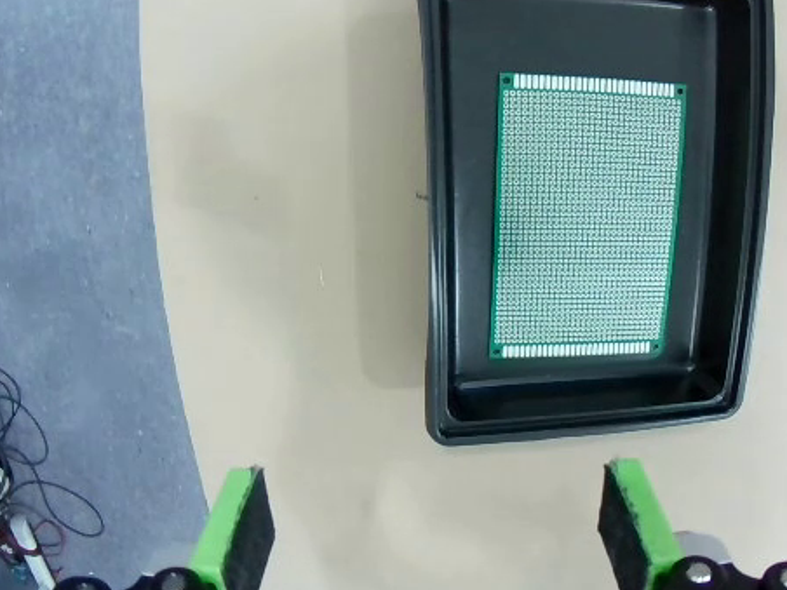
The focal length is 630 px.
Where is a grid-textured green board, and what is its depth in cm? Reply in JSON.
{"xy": [587, 145], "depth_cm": 24.4}
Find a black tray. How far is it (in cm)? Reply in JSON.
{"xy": [530, 7], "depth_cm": 22.5}
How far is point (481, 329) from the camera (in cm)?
26.5
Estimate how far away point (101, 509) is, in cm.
127.6
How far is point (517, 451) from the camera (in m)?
0.288
